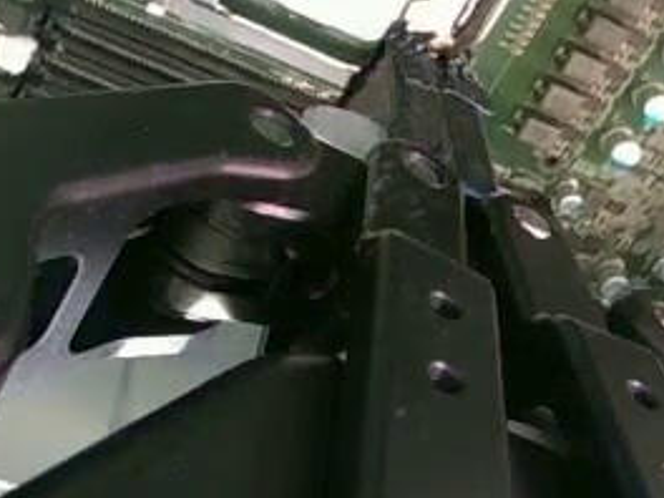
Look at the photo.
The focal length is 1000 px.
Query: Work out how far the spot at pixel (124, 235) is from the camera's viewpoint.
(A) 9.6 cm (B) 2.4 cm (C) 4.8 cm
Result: A
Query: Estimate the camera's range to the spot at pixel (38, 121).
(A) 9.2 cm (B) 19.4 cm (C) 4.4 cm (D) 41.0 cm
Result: A
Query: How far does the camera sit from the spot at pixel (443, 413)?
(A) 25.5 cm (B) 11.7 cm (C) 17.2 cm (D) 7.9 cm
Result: D
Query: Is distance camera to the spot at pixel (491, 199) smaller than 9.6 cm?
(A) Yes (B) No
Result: B
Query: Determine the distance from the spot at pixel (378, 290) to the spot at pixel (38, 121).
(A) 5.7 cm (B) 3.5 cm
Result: B
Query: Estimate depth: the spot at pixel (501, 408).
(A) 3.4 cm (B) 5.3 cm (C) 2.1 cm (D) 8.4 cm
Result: D
